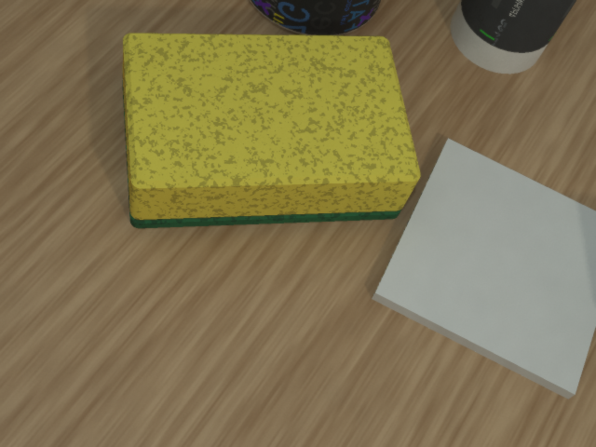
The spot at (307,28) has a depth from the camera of 38 cm.
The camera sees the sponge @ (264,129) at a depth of 32 cm.
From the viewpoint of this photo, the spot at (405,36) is 40 cm away.
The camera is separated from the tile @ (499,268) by 34 cm.
